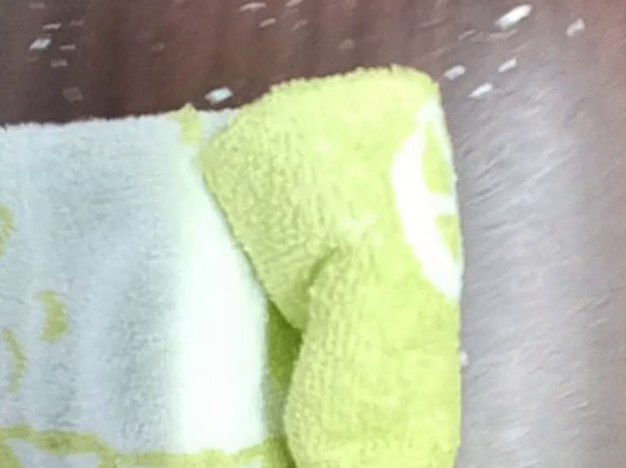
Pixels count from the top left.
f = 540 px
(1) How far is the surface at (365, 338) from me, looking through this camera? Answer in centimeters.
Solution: About 7.3 centimeters from the camera.
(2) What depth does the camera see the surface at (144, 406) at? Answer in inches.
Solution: The camera is 3.5 inches from the surface at (144, 406).
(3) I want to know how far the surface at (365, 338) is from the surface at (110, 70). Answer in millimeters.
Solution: The distance is about 85 millimeters.
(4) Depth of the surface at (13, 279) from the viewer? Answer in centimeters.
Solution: Roughly 9.5 centimeters.
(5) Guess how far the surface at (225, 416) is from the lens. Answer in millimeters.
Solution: Roughly 88 millimeters.
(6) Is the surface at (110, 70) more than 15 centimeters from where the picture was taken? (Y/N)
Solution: N
